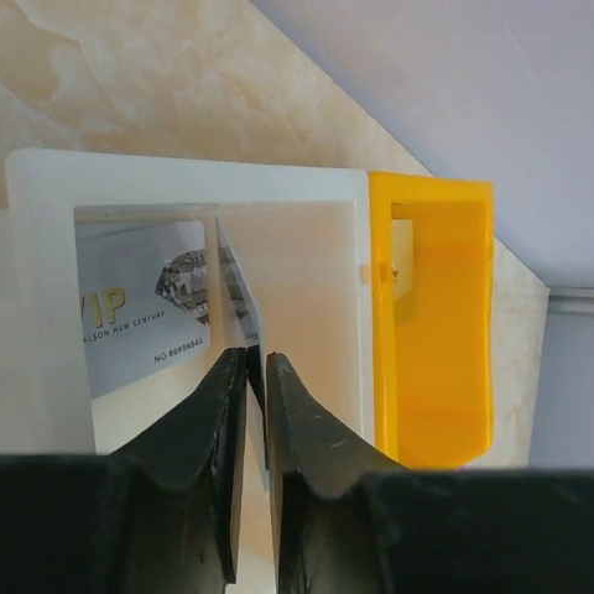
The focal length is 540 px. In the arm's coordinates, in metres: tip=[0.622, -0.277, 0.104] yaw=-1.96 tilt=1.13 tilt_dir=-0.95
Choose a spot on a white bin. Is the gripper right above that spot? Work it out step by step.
White bin: at (43, 248)
Where the gripper would land: (120, 351)
Error right in the image ≈ -0.062 m
Error up in the image ≈ 0.028 m
Image right, in the arm's axes = (cos(yaw), sin(yaw)) = (cos(-1.96), sin(-1.96)) = (-0.379, -0.925)
Image up, in the arm's axes = (-sin(yaw), cos(yaw)) = (0.925, -0.379)
Move = error right · image right + error up · image up = -0.062 · (-0.379, -0.925) + 0.028 · (0.925, -0.379) = (0.049, 0.047) m
New position = tip + move = (0.622, -0.277) + (0.049, 0.047) = (0.671, -0.230) m
Distance to move = √(0.049² + 0.047²) = 0.068 m
Lined up (within 0.02 m)? 0.068 ≥ 0.02, so no
